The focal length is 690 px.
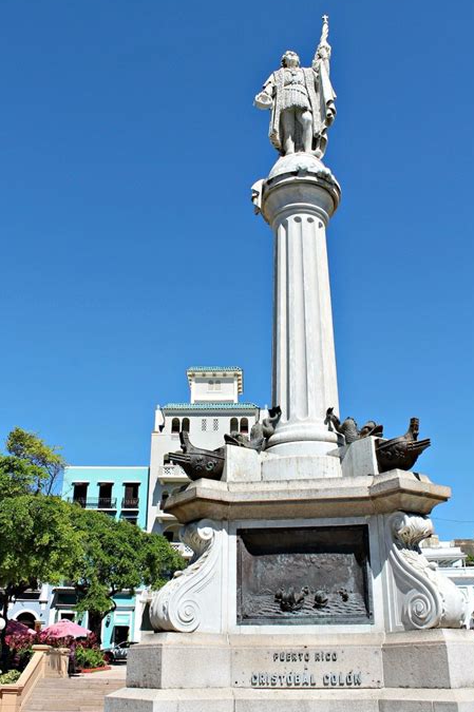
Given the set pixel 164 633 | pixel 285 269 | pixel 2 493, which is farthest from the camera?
pixel 2 493

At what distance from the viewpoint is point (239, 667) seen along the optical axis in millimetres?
7394

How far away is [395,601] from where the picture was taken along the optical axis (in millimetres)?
7306

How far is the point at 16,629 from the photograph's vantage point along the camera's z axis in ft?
108

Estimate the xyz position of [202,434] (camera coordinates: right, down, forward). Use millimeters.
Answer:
(-2818, 6320, 55649)

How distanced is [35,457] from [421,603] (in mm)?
30190

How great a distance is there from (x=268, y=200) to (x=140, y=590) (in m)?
45.7

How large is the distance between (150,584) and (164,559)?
1912 millimetres

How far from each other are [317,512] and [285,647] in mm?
1494

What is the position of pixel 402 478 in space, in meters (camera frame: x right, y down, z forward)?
(1.77, 1.31, 7.35)

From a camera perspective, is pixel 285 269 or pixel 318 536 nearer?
pixel 318 536

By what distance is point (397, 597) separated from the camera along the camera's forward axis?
731cm

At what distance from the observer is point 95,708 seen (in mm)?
21409

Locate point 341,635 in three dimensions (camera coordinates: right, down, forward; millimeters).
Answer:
(1119, 2995, 7358)

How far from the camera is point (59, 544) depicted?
23452 millimetres

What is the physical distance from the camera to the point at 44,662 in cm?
2455

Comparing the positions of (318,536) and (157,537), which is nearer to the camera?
(318,536)

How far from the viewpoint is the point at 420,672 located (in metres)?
6.69

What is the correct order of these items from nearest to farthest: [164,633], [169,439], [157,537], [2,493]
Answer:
1. [164,633]
2. [2,493]
3. [157,537]
4. [169,439]

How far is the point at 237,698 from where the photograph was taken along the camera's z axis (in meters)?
7.10

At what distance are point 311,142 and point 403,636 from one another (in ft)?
26.3

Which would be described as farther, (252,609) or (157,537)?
(157,537)

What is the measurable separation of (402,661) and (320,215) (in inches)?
262
